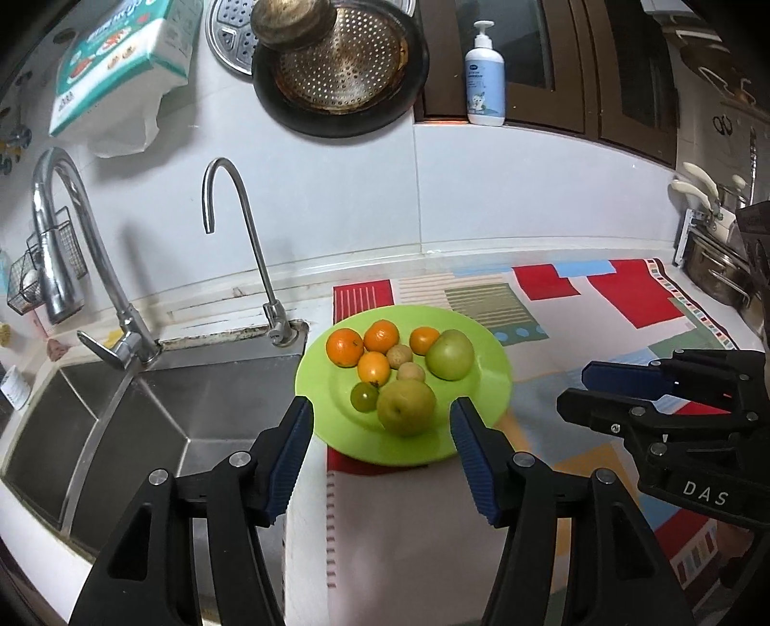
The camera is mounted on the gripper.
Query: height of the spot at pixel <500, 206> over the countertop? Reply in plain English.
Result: Relative to the countertop, the height of the spot at pixel <500, 206> is 4.4 in.
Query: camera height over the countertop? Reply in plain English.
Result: The lens's height over the countertop is 9.0 in.
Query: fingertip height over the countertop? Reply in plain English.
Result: The tool tip's height over the countertop is 4.7 in.
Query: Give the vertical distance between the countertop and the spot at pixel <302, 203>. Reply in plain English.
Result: Relative to the countertop, the height of the spot at pixel <302, 203> is 5.3 in.
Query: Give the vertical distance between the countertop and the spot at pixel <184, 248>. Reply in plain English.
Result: The spot at pixel <184, 248> is 4.1 in above the countertop.
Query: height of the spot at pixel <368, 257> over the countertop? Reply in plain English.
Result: Measured up from the countertop, the spot at pixel <368, 257> is at 1.4 in.
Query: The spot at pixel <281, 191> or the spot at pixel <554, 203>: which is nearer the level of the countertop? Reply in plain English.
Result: The one that's lower is the spot at pixel <554, 203>.
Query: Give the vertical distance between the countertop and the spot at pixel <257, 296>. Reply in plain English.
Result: Relative to the countertop, the height of the spot at pixel <257, 296> is 0.0 in.
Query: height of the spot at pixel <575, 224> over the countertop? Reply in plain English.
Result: Measured up from the countertop, the spot at pixel <575, 224> is at 3.4 in.
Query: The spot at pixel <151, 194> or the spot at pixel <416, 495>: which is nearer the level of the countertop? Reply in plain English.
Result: The one that's lower is the spot at pixel <416, 495>.
